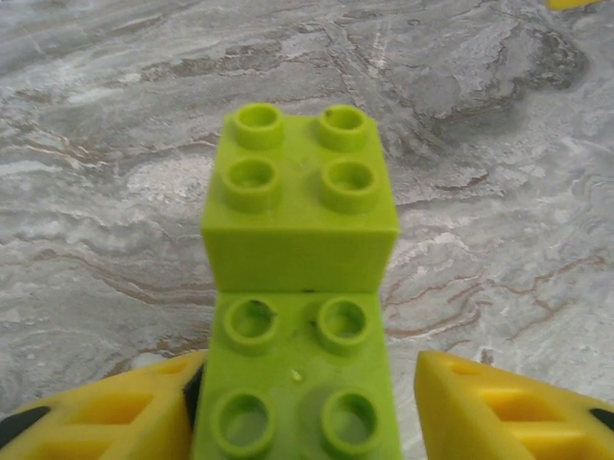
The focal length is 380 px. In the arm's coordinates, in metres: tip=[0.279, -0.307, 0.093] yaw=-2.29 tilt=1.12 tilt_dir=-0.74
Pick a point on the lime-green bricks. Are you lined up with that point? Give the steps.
Lime-green bricks: pixel (299, 205)
Spot straight below the gripper: (317, 372)
Offset right in the image: about -0.006 m
Offset up in the image: about 0.011 m
Image right, in the arm's axes = (cos(yaw), sin(yaw)) = (cos(-2.29), sin(-2.29)) = (-0.659, -0.752)
Image up, in the arm's axes = (-sin(yaw), cos(yaw)) = (0.752, -0.659)
Move = offset right * image right + offset up * image up = -0.006 * (-0.659, -0.752) + 0.011 * (0.752, -0.659) = (0.012, -0.003) m
Goal = tip + move = (0.279, -0.307) + (0.012, -0.003) = (0.291, -0.310) m
Length of the move = sqrt(0.012^2 + (-0.003)^2) = 0.012 m
Lined up (within 0.02 m)? 0.012 < 0.02, so yes
